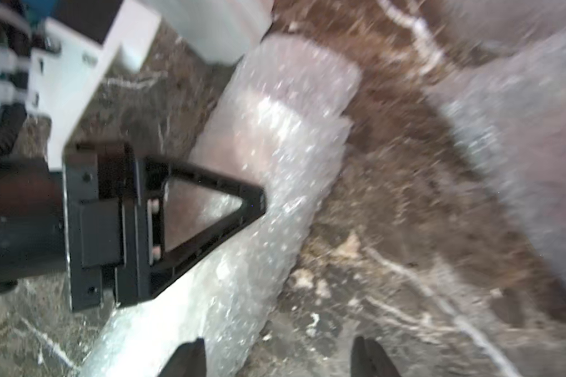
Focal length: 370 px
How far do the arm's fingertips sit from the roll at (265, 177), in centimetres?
12.0 cm.
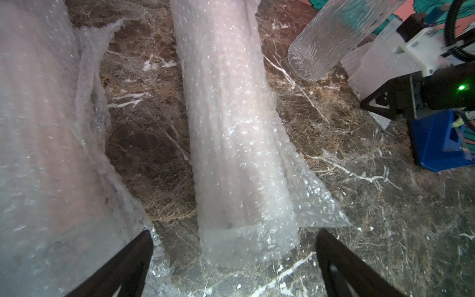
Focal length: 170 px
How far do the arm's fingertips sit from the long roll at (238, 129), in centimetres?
8.0 cm.
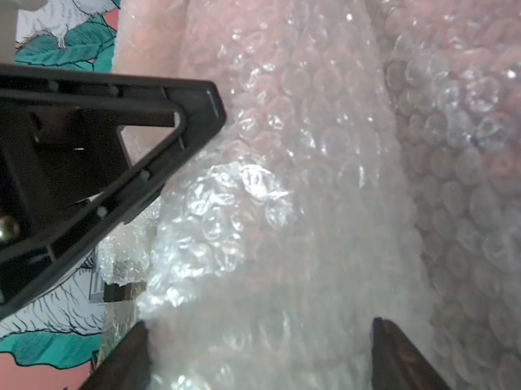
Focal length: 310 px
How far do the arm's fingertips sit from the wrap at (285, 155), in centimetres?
4.9 cm.
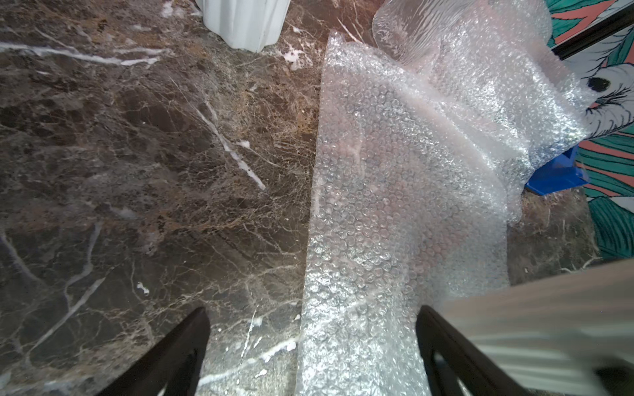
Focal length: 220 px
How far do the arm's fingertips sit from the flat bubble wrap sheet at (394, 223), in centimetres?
18.8 cm.
